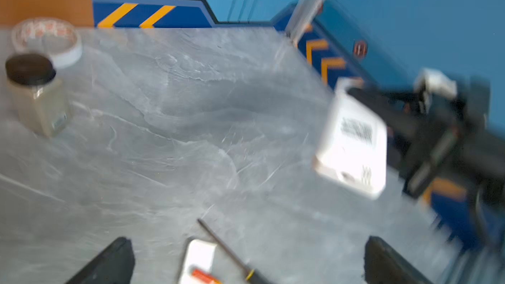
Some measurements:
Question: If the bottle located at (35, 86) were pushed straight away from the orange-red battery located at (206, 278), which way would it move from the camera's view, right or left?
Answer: Left.

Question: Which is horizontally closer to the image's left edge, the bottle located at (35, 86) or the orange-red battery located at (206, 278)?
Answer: The bottle.

